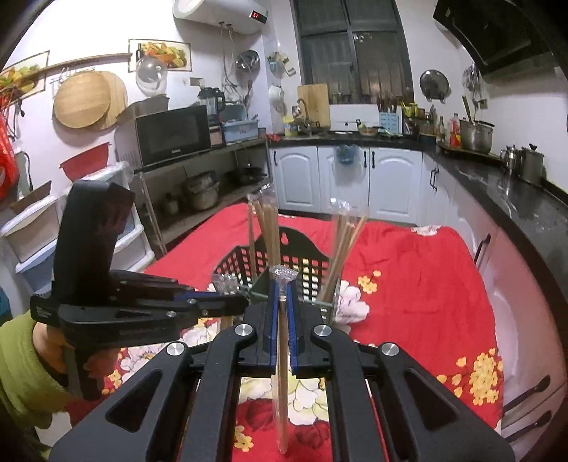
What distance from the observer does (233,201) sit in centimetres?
149.7

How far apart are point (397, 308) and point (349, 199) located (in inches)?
59.36

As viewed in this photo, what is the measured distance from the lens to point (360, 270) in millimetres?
438

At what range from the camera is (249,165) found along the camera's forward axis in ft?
6.410

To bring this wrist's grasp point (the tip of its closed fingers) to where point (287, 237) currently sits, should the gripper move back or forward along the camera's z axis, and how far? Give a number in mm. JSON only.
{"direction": "forward", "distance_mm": 184}

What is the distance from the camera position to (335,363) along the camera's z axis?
6.1 cm

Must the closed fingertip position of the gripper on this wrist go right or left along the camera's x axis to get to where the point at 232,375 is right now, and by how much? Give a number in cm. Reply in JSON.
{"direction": "left", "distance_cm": 1.7}

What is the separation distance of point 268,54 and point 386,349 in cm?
244.8

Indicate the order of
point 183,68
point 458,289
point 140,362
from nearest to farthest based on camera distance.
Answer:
point 140,362
point 458,289
point 183,68

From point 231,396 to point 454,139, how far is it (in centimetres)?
190.2

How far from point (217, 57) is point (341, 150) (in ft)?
4.688

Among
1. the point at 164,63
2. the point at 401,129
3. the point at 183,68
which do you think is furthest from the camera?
the point at 401,129

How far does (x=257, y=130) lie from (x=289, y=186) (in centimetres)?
57.9

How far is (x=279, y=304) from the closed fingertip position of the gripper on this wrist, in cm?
2.1

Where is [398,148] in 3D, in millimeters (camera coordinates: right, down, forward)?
(846, -621, 1345)

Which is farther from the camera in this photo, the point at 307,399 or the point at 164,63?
the point at 164,63

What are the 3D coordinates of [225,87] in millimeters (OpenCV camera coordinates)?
(-526, -1362, 1659)

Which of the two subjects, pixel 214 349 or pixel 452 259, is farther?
pixel 452 259

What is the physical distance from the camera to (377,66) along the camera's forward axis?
1.560 meters

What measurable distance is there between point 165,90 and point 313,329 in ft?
5.613

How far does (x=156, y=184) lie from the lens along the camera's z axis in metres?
1.304

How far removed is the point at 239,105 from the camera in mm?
1615

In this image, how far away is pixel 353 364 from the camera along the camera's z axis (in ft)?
0.198

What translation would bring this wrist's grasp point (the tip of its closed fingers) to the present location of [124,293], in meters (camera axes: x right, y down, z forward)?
(-0.132, 0.013, 0.012)

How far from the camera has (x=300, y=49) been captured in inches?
68.70

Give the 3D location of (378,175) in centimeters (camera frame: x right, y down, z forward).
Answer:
(73.5, -44.5, 151.7)

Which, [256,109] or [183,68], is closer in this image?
[183,68]
